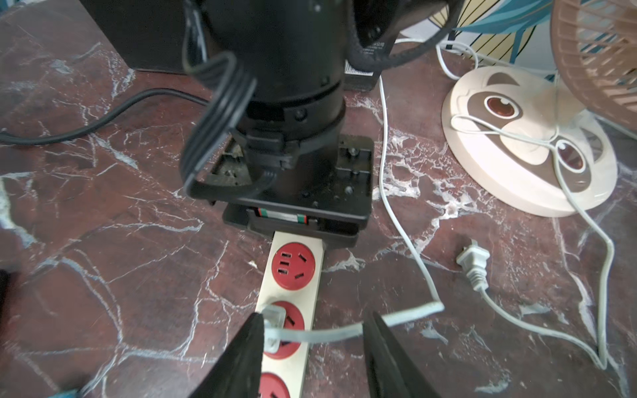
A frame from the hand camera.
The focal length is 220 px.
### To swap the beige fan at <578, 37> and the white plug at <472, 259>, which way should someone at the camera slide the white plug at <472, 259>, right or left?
right

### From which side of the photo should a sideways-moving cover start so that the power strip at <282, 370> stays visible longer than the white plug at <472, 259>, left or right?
right

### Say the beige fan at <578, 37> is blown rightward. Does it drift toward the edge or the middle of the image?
the edge

